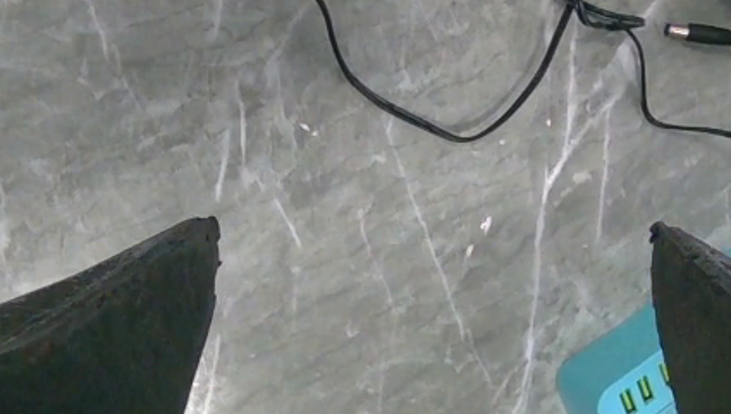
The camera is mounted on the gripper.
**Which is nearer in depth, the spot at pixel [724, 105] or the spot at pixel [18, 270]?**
Of the spot at pixel [724, 105] and the spot at pixel [18, 270], the lower depth value goes to the spot at pixel [18, 270].

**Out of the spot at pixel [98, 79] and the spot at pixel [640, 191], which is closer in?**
Of the spot at pixel [640, 191] and the spot at pixel [98, 79], the one nearer the lens is the spot at pixel [98, 79].

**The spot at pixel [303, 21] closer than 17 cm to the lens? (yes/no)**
No.

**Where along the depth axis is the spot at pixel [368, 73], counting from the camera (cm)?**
The photo places the spot at pixel [368, 73] at a depth of 27.6 cm.

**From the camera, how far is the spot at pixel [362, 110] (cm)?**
The distance from the camera to the spot at pixel [362, 110] is 27.8 cm.

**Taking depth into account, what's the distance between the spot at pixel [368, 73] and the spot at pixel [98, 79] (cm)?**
The Euclidean distance from the spot at pixel [368, 73] to the spot at pixel [98, 79] measures 9.1 cm.

